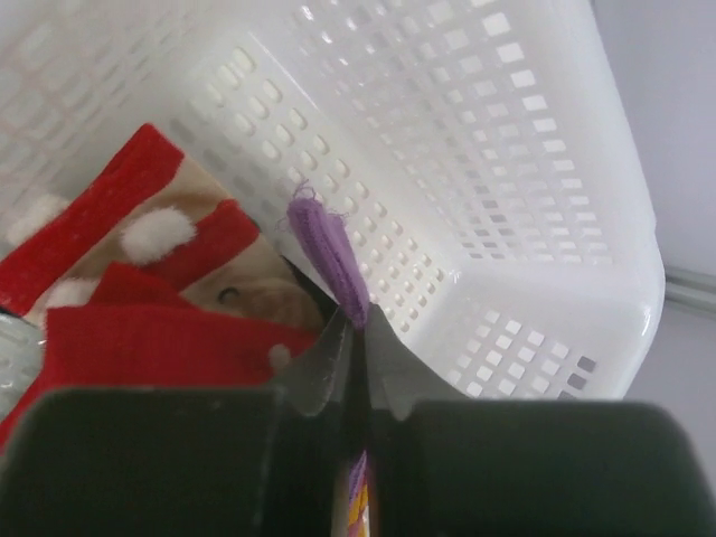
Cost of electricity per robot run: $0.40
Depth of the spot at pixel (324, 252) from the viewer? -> 12.5 centimetres
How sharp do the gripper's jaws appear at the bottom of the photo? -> The gripper's jaws appear blurred and out of focus.
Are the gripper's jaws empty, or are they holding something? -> Holding something
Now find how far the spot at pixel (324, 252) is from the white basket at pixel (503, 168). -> 9.8 centimetres
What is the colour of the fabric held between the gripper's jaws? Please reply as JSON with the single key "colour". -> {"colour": "purple"}
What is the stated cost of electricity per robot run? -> The stated cost of electricity per robot run is $0.40.
